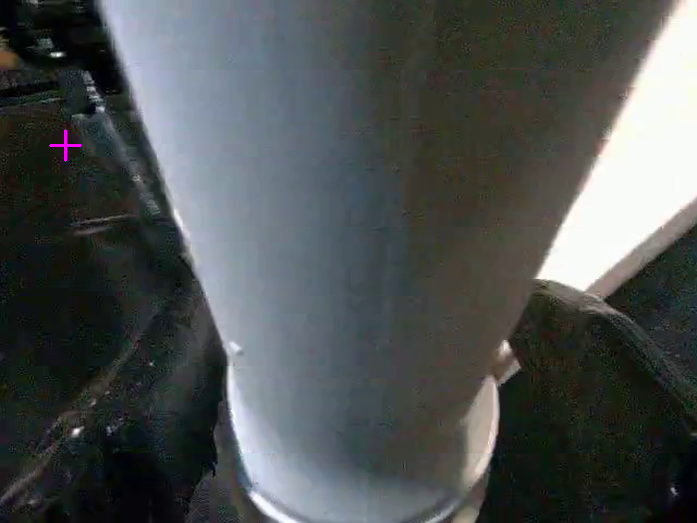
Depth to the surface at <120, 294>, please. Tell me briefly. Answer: Close to 0.163 m.
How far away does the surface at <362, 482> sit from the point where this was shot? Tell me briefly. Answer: I'd say 0.074 m.
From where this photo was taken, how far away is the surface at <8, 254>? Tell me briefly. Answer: 0.173 m.
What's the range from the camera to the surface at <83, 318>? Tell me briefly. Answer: Depth: 0.156 m.
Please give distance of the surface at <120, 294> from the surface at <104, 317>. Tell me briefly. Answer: Around 0.010 m, point to point.
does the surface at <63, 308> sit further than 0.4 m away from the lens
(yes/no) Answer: No.
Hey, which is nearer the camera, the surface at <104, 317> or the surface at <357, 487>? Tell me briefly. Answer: The surface at <357, 487>, by the look of it.
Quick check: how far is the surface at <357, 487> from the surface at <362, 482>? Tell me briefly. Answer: I get 0.002 m.
